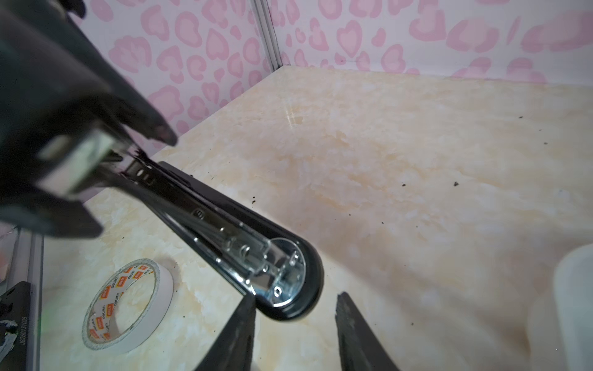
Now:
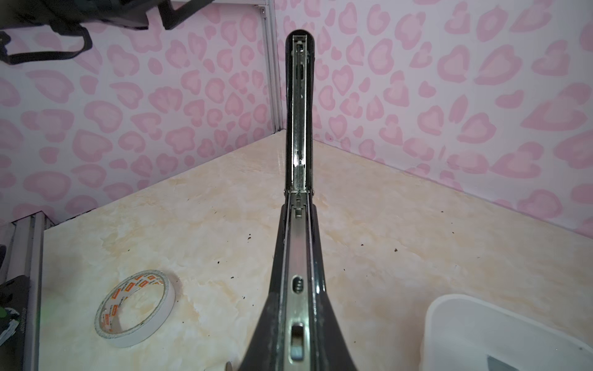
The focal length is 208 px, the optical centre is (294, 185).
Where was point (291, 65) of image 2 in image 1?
moved
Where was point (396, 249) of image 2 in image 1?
[456, 183]
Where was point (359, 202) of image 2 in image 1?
[391, 130]
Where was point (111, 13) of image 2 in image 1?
moved
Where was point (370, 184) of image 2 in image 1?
[404, 103]
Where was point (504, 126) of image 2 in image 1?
out of view
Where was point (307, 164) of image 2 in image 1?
moved
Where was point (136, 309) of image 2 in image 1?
[133, 305]
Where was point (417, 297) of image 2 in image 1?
[503, 247]
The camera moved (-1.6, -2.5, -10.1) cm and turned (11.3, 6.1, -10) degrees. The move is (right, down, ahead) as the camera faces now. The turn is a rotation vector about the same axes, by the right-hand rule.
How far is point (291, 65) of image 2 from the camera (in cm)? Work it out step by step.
Same point in image 1: it moved, so can't triangulate
Estimated depth ≈ 12.0 cm
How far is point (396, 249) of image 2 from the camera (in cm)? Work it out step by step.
Same point in image 1: (456, 183)
Lens distortion: small
Without the rotation = (456, 183) rotated by (-11.3, -6.1, 10) degrees = (422, 248)
Parallax in x = 422 − 396 = 26 px
Pixels from centre = 422 − 294 = 128 px
Depth = (focal length × move right − pixels from centre × move ahead) ÷ parallax = (208 × (-1.6) − 128 × (-10.1)) ÷ 26 = (-332.8 − (-1292.8)) ÷ 26 = 960 ÷ 26 = 36.9 cm
